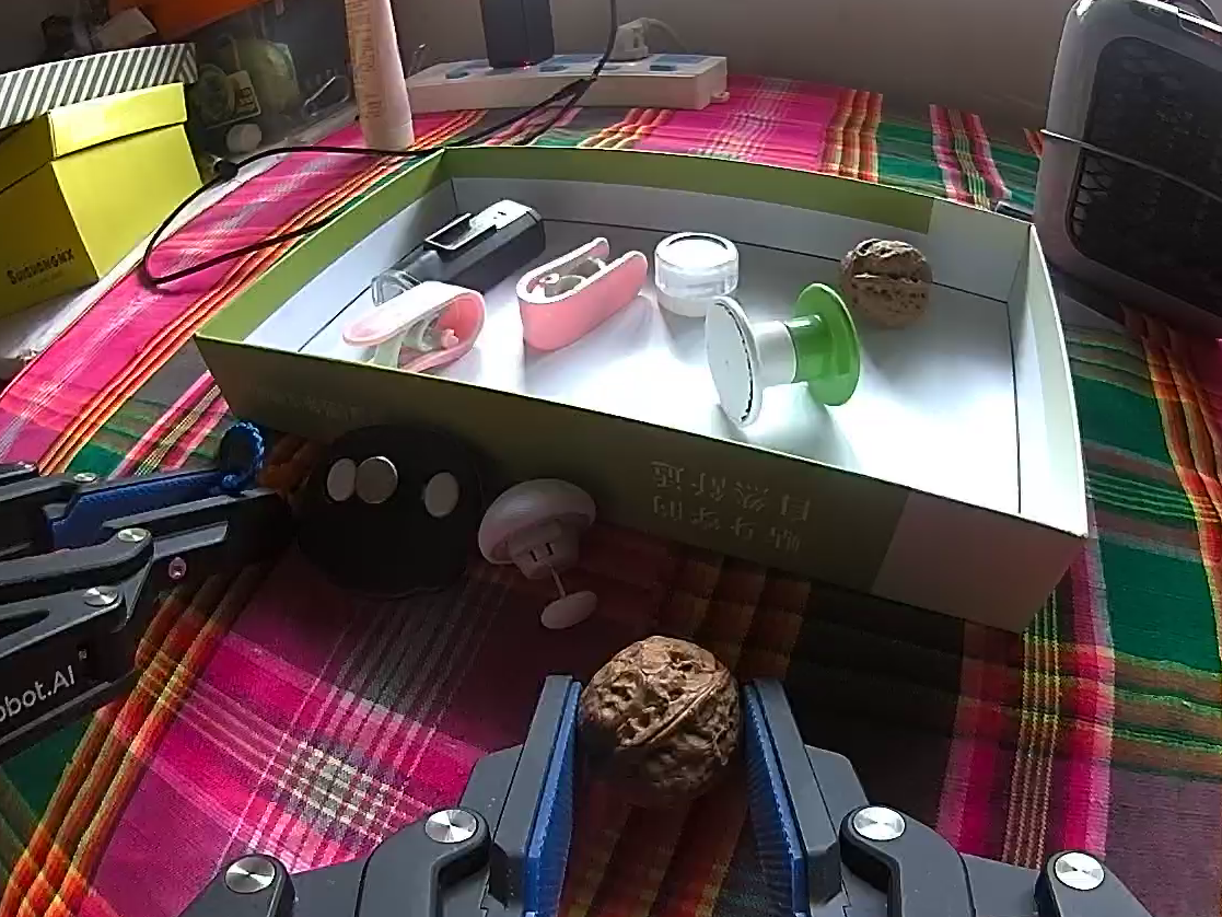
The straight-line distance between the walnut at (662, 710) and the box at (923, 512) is 2.4 inches.
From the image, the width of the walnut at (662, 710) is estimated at 1.1 inches.
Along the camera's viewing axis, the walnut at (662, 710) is 4.2 inches out.
